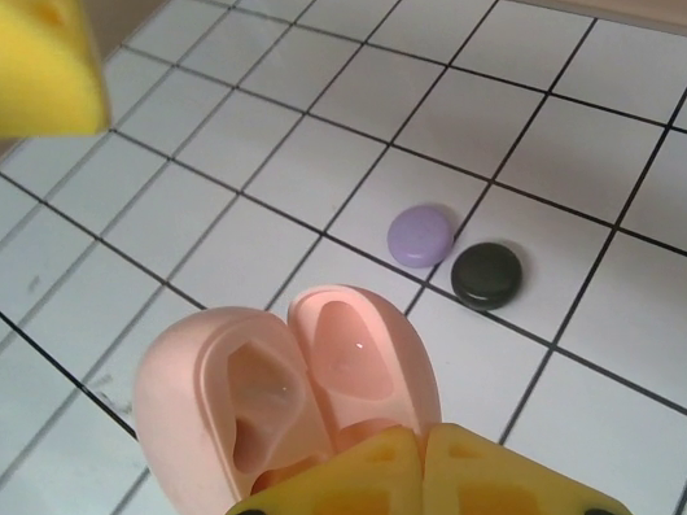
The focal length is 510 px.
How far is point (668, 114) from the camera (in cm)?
39.7
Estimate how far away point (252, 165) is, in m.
0.470
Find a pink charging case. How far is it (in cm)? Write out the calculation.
Position in the image: (246, 397)
Endpoints: (143, 449), (412, 327)
Apparent size = sqrt((412 - 143)^2 + (449 - 327)^2) = 295 px
Physical size ≈ 5.0 cm
Distance from the camera = focal length * physical size / apparent size = 510 * 5.0 / 295 = 8.6 cm
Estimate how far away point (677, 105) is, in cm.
40.0
